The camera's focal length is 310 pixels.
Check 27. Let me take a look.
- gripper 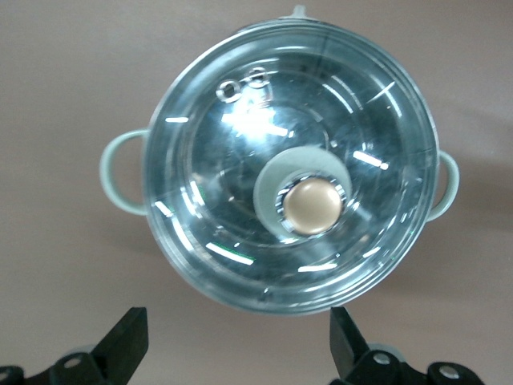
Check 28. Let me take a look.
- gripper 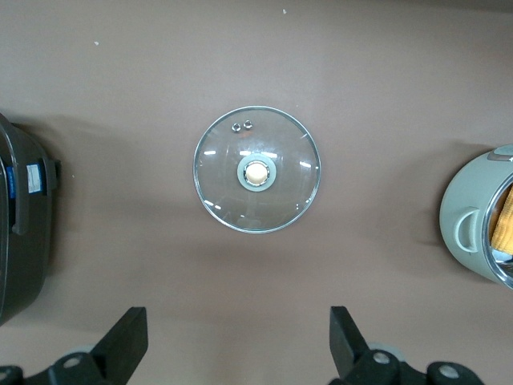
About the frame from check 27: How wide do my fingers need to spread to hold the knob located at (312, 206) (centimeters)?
3.7 cm
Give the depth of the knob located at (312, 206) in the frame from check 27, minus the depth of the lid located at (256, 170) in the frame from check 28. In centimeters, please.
-37.7 cm
